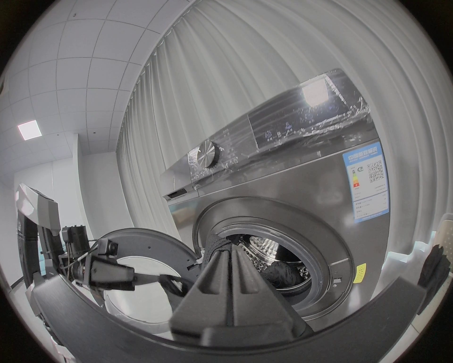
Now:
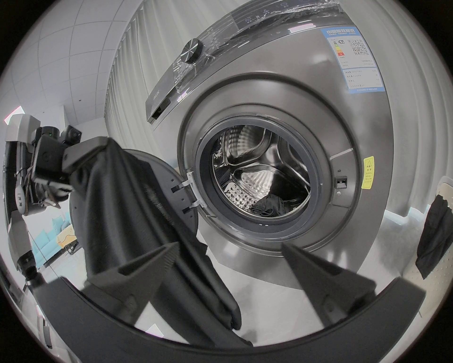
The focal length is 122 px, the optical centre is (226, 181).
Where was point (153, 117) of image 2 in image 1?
[169, 196]
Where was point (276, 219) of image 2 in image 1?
[284, 291]
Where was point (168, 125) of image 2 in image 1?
[184, 209]
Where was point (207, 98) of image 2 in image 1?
[222, 202]
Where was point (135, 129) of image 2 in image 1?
[146, 174]
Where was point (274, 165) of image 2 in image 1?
hidden
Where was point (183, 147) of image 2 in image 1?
[198, 231]
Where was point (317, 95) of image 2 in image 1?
[324, 223]
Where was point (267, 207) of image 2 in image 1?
[275, 277]
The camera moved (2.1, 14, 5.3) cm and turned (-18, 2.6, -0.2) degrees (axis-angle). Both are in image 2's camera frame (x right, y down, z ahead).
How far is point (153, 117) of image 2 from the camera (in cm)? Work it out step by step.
In image 1: (169, 196)
Lens distortion: too large to triangulate
Depth ≈ 34.7 cm
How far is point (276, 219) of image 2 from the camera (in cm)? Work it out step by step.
In image 1: (284, 291)
Lens distortion: too large to triangulate
Depth ≈ 35.0 cm
